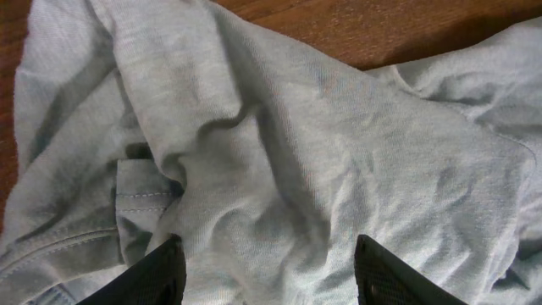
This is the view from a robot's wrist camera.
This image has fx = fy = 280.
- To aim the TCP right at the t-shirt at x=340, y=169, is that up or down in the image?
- Up
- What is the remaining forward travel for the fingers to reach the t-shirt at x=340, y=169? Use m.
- 0.028 meters
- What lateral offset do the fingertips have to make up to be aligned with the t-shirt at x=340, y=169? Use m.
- Right 0.029 meters
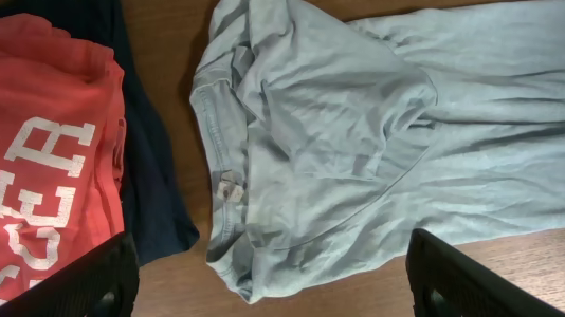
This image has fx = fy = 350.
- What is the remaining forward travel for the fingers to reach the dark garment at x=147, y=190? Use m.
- 0.163 meters
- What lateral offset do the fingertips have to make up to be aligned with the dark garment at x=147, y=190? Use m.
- Left 0.106 meters
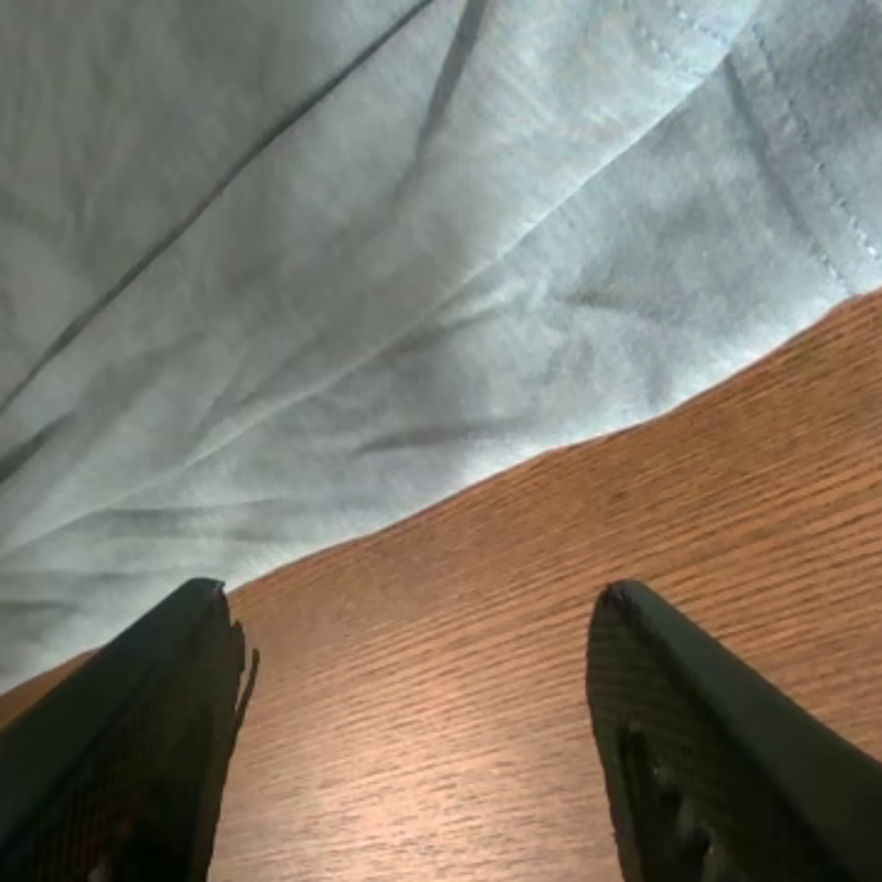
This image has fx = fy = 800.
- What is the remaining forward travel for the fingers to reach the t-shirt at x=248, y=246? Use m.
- 0.117 meters
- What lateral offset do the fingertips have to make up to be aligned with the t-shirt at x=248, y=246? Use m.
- Left 0.039 meters
